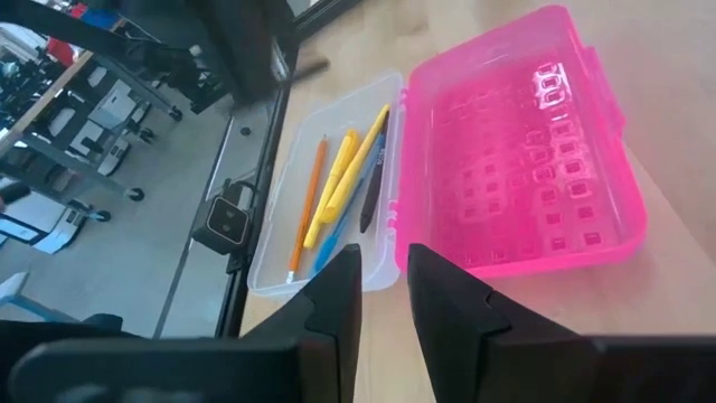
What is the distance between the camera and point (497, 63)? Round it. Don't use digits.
Thirty-two centimetres
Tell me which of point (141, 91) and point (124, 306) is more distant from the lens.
Point (141, 91)
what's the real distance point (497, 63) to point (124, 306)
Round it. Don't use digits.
Two hundred seventy-nine centimetres
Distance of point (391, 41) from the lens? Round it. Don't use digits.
Forty-seven centimetres
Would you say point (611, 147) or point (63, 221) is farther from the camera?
Point (63, 221)
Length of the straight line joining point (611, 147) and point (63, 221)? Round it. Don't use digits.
Four hundred seventy-four centimetres
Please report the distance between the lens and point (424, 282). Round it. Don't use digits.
Nine centimetres
